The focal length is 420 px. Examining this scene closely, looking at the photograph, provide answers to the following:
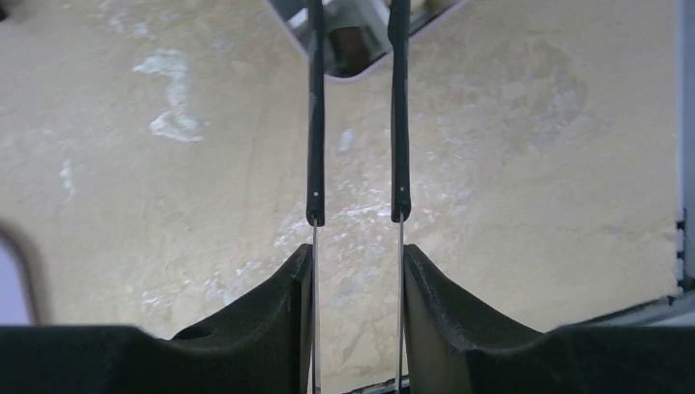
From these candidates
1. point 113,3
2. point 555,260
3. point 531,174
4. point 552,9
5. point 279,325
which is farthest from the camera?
point 555,260

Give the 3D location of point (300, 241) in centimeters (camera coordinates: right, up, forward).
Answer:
(-3.4, -3.3, 31.2)

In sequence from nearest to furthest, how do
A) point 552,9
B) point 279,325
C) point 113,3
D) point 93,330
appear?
point 93,330, point 279,325, point 113,3, point 552,9

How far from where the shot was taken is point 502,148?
30.6cm

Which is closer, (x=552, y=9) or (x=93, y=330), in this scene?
(x=93, y=330)

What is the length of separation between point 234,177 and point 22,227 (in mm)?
147

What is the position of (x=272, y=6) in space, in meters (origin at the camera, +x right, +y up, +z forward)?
(-0.038, 0.097, 0.219)

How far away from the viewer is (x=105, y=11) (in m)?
0.262

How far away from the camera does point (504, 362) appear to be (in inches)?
1.68

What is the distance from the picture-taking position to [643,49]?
295 millimetres

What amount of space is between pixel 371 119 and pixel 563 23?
0.485 feet

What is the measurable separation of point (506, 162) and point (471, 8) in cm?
11.0

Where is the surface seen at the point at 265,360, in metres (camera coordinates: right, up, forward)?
(-0.013, -0.026, 0.066)

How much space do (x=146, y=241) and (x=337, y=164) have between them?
0.479ft

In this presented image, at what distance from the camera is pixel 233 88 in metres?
0.280

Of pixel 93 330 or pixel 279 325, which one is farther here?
pixel 279 325

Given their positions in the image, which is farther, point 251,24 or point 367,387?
point 367,387

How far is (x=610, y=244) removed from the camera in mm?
335

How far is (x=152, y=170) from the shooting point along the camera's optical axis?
0.290 metres

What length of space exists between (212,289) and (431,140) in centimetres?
19.5

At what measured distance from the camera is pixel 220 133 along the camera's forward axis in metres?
0.287

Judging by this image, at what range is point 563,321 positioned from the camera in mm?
352

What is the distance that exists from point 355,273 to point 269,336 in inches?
10.01
